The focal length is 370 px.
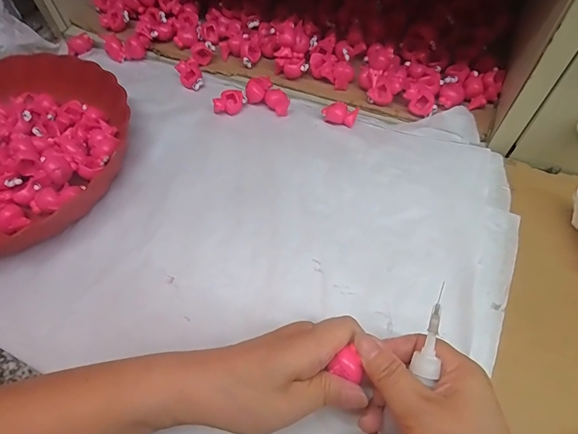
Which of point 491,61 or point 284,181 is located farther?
point 491,61

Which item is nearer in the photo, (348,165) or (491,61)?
(348,165)

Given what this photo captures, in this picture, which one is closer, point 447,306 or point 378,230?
point 447,306

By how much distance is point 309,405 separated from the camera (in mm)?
221

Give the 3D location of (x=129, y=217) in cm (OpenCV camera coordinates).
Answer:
(-14.9, 0.0, 35.0)

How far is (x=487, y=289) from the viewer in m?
0.295

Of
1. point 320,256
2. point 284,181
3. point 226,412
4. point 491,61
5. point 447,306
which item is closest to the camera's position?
point 226,412

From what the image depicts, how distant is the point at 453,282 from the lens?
0.298 m

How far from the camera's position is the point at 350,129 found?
399 millimetres

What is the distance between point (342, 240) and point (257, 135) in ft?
0.516

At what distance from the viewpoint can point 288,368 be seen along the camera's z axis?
0.213 metres

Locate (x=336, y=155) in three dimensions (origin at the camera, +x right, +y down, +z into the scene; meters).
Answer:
(0.048, -0.062, 0.380)

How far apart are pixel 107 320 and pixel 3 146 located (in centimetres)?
22.1

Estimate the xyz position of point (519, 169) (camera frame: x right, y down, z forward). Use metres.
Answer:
(0.226, -0.047, 0.366)

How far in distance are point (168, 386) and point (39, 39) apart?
1.437 ft

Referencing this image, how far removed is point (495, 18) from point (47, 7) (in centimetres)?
55.5

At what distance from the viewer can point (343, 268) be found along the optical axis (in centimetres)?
31.4

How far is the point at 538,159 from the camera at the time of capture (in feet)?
1.206

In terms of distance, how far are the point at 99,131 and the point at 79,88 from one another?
0.078 m

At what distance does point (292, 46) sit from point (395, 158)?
0.580 ft

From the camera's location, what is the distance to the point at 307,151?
0.387 meters

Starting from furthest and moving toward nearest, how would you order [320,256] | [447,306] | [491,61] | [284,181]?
[491,61]
[284,181]
[320,256]
[447,306]

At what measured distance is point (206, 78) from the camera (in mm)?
448
